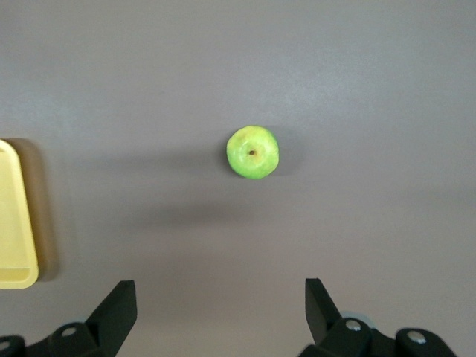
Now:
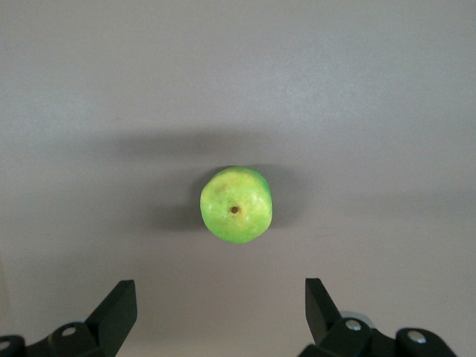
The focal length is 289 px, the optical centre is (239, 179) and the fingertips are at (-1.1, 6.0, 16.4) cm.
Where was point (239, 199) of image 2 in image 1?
[255, 144]
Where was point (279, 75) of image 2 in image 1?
[283, 58]
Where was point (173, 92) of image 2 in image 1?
[204, 72]
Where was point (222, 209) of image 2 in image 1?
[243, 152]
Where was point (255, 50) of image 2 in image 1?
[265, 40]
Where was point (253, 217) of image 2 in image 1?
[265, 157]
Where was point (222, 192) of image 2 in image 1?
[242, 139]
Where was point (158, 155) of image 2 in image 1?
[193, 119]
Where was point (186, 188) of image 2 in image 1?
[215, 143]
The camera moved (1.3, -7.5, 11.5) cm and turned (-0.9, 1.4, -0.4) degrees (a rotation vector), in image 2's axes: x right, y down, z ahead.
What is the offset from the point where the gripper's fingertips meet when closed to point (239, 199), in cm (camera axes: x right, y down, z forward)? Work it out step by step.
In image 1: (255, 144)
Lens distortion: small
Without the rotation = (255, 144) rotated by (0.9, -1.4, 0.4) degrees = (248, 140)
Disparity in y = 140 − 199 = -59 px
Pixels from centre = 140 − 179 = -39 px
Depth = (focal length × move down − pixels from centre × move ahead) / disparity = (289 × (-7.5) − (-39) × 11.5) / (-59) = (-2167.5 − (-448.5)) / (-59) = -1719 / (-59) = 29.1 cm
Right of the camera = (x − centre x) × depth / focal length = (239 − 239) × 29.1 / 289 = 0.0 cm
Down from the camera = (y − centre y) × depth / focal length = (199 − 179) × 29.1 / 289 = 2.0 cm
From the fingertips = (right, down, depth) − fingertips = (0.0, 2.0, 29.1) − (-1.1, 6.0, 16.4) = (1.1, -4.0, 12.7) cm
Between the fingers? no
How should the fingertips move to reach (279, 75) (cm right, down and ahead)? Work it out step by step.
In image 1: (283, 58)
Lens distortion: small
Without the rotation = (283, 58) rotated by (0.9, -1.4, 0.4) degrees = (277, 53)
Disparity in y = 53 − 75 = -22 px
Pixels from centre = 53 − 179 = -126 px
Depth = (focal length × move down − pixels from centre × move ahead) / disparity = (289 × (-7.5) − (-126) × 11.5) / (-22) = (-2167.5 − (-1449)) / (-22) = -718.5 / (-22) = 32.7 cm
Right of the camera = (x − centre x) × depth / focal length = (279 − 239) × 32.7 / 289 = 4.5 cm
Down from the camera = (y − centre y) × depth / focal length = (75 − 179) × 32.7 / 289 = -11.8 cm
From the fingertips = (right, down, depth) − fingertips = (4.5, -11.8, 32.7) − (-1.1, 6.0, 16.4) = (5.6, -17.8, 16.3) cm
Between the fingers? no
